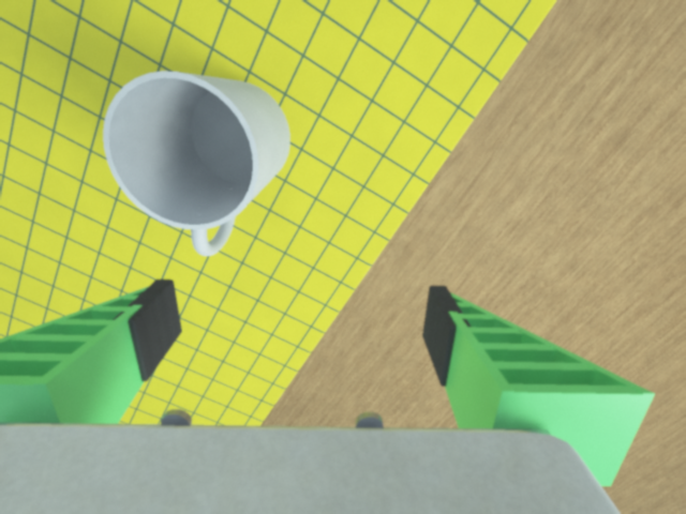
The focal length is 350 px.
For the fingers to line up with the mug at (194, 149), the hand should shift 0.111 meters left.
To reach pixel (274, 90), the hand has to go left.
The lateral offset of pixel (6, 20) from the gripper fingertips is 0.241 meters left.
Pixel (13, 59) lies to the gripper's left.
